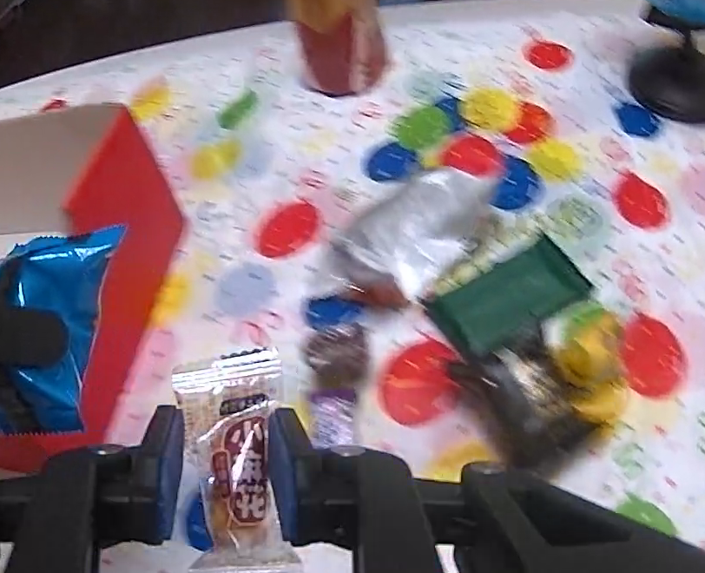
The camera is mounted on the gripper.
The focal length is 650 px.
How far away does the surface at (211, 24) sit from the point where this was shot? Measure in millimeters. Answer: 2308 millimeters
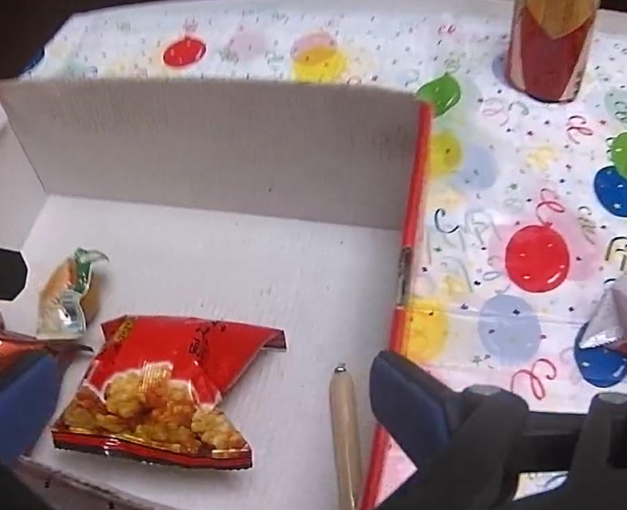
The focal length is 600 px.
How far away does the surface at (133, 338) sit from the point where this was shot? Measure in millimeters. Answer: 273 millimeters
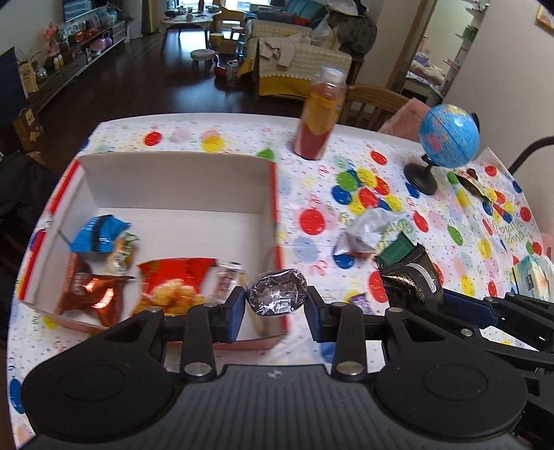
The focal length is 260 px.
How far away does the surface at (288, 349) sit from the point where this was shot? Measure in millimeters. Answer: 288 millimeters
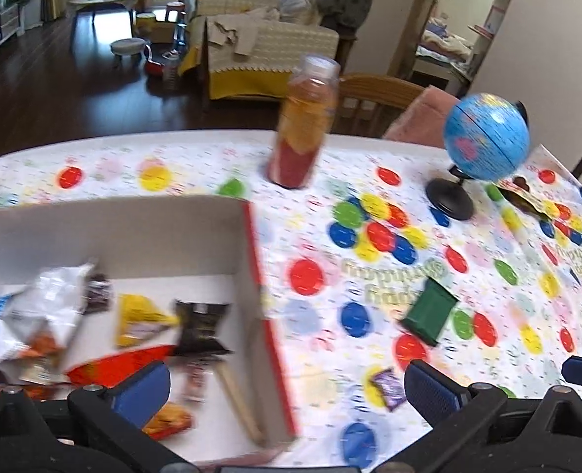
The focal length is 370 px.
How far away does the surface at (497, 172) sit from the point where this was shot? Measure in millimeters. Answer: 470 millimeters
